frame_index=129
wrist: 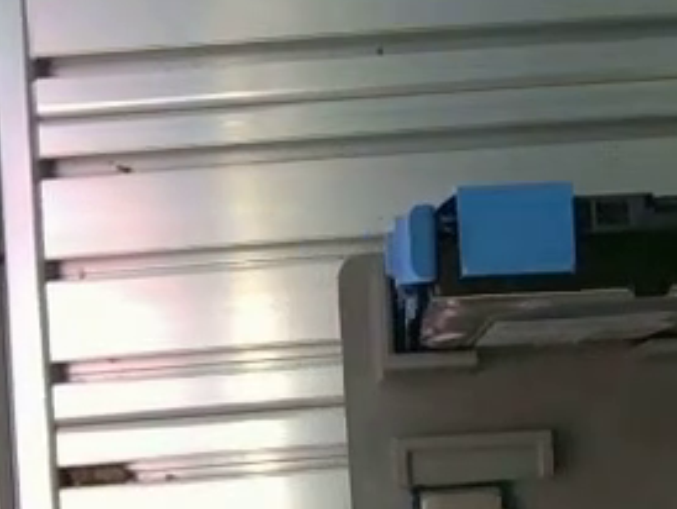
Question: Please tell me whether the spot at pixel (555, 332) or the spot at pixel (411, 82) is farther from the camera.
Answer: the spot at pixel (411, 82)

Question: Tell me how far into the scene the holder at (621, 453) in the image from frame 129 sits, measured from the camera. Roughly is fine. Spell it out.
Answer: fourteen inches

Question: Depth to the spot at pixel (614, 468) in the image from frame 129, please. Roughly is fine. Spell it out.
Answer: fourteen inches

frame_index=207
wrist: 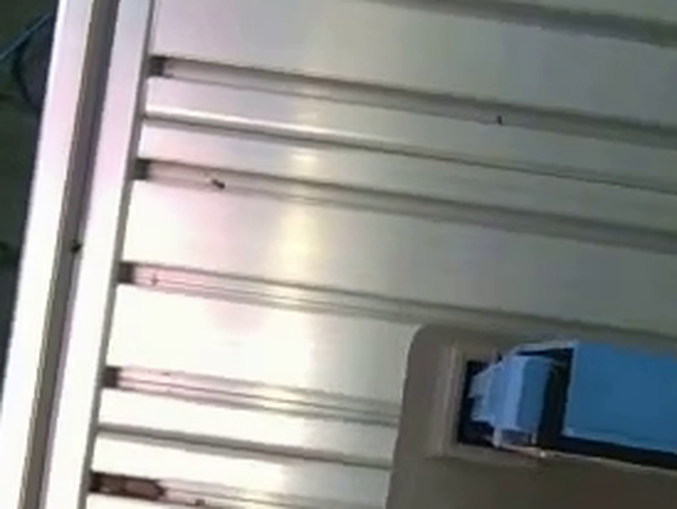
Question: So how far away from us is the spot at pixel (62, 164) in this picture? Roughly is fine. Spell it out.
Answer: fifteen inches

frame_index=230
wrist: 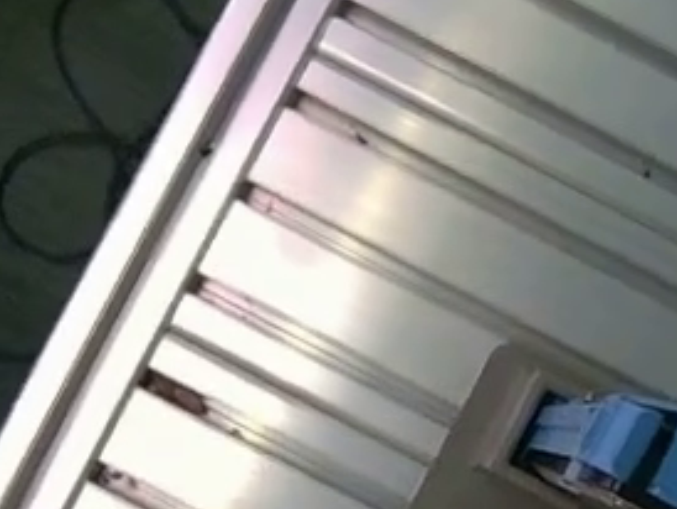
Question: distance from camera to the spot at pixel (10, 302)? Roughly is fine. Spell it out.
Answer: forty-nine inches

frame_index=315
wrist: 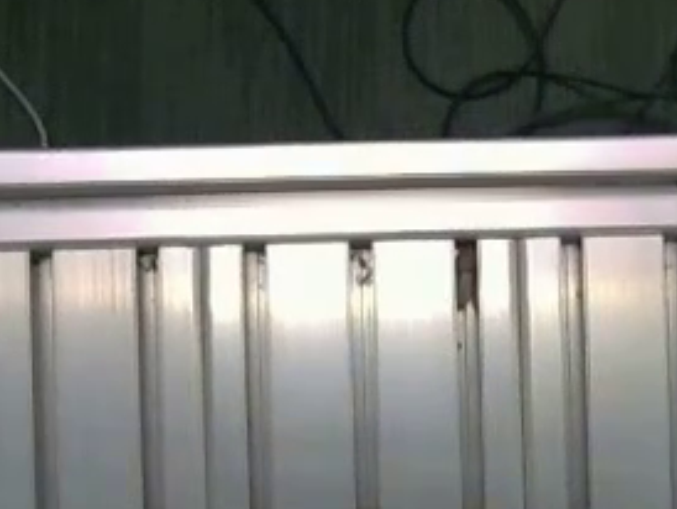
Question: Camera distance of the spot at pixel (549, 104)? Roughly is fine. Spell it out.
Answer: forty-nine inches

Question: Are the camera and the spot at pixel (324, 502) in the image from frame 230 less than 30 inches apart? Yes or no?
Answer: yes

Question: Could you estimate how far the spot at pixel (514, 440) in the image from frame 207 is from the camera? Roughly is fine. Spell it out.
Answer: nine inches

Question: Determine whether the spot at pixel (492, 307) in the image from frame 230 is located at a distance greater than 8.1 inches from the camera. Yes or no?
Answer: yes

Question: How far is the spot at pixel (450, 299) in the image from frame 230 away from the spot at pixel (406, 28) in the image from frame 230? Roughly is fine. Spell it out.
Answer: four inches

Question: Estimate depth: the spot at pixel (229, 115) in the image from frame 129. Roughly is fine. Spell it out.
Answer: sixteen inches

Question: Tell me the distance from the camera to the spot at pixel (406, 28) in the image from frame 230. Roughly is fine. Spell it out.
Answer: fifteen inches

